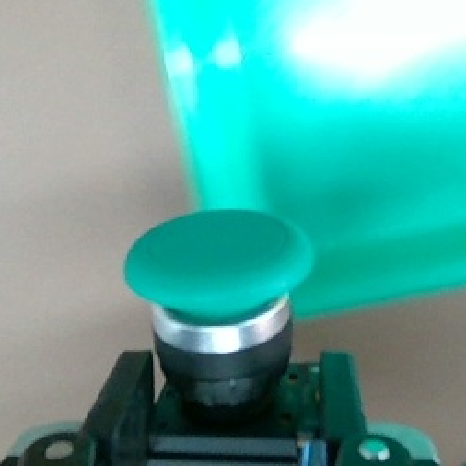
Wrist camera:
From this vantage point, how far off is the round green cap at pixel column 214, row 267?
14.7 centimetres
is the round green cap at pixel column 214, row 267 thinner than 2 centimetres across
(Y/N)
N
